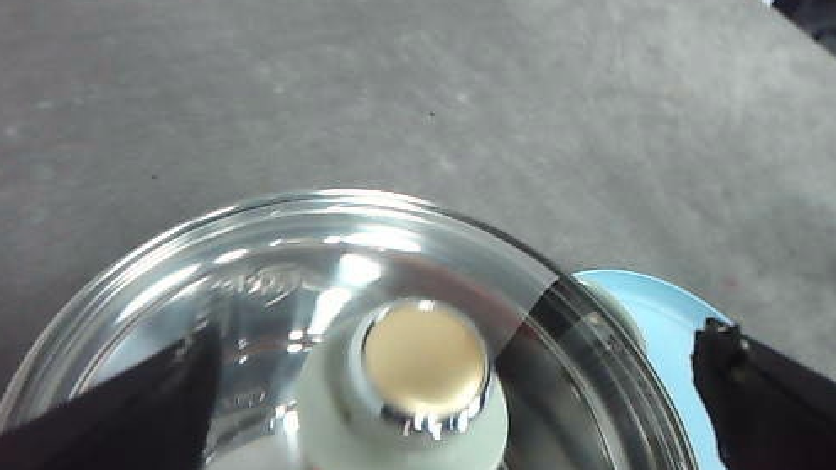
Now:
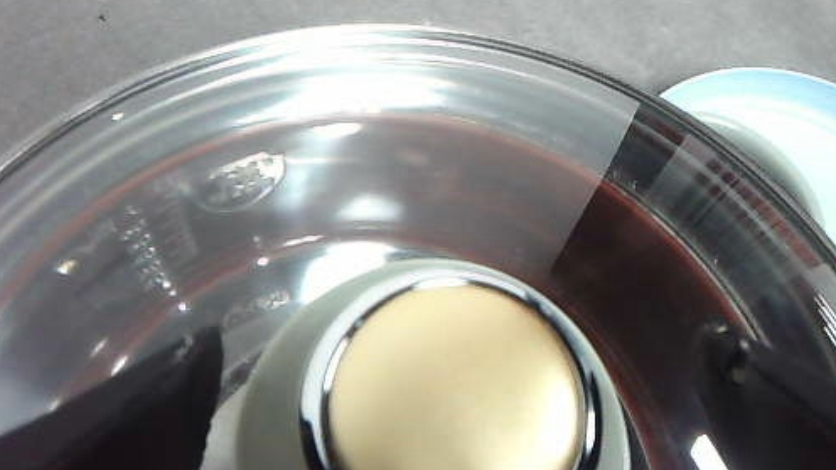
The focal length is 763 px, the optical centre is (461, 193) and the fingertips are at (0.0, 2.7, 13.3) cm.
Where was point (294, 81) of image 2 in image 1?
[319, 221]
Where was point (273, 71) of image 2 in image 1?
[306, 213]
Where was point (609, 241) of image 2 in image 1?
[526, 374]
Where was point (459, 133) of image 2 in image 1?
[422, 270]
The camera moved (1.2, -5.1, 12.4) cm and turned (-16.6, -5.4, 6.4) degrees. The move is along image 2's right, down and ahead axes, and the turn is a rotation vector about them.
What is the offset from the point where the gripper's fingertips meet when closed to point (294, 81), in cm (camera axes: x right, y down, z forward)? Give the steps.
Match in image 1: (319, 221)
Lens distortion: small
Without the rotation = (319, 221) rotated by (16.6, 5.4, -6.4) degrees = (381, 9)
Shift in x = 381 − 294 = 87 px
Pixels from centre = 381 − 461 = -80 px
Depth = (focal length × move right − pixels from centre × move ahead) ÷ shift = (763 × 1.2 − (-80) × 12.4) ÷ 87 = (915.6 − (-992)) ÷ 87 = 1907.6 ÷ 87 = 21.9 cm
Right of the camera = (x − centre x) × depth ÷ focal length = (294 − 461) × 21.9 ÷ 763 = -4.8 cm
Down from the camera = (y − centre y) × depth ÷ focal length = (81 − 193) × 21.9 ÷ 763 = -3.2 cm
From the fingertips = (right, down, depth) − fingertips = (-4.8, -3.2, 21.9) − (0.0, 2.7, 13.3) = (-4.8, -5.9, 8.6) cm
Is that point where the fingertips would close? no
